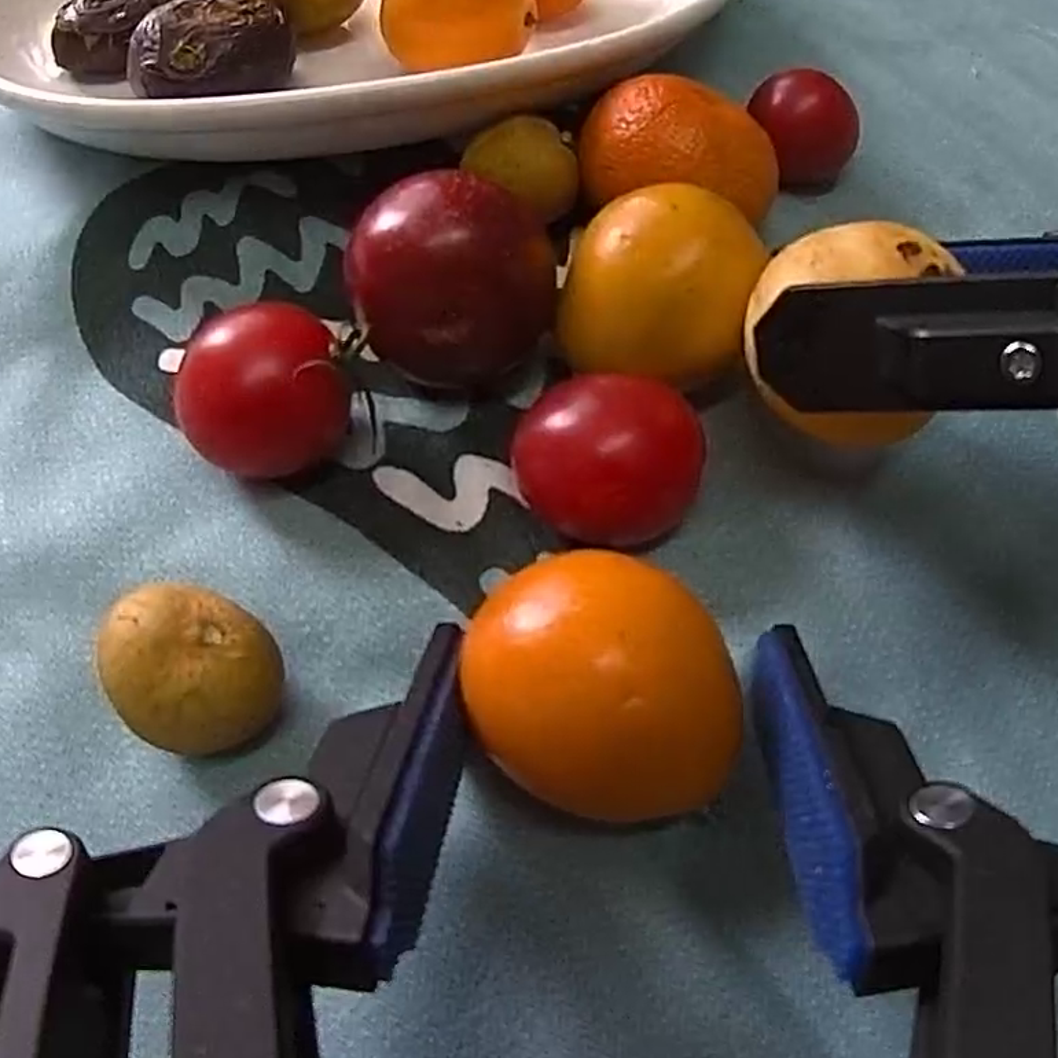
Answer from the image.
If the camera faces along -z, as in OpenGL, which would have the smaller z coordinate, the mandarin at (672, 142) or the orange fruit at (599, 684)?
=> The mandarin
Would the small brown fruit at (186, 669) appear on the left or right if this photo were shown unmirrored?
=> Left
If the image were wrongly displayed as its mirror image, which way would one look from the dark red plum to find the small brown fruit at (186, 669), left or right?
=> Right
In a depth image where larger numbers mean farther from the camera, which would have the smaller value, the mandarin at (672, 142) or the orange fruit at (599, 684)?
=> The orange fruit
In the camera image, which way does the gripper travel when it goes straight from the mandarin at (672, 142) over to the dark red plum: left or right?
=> Left
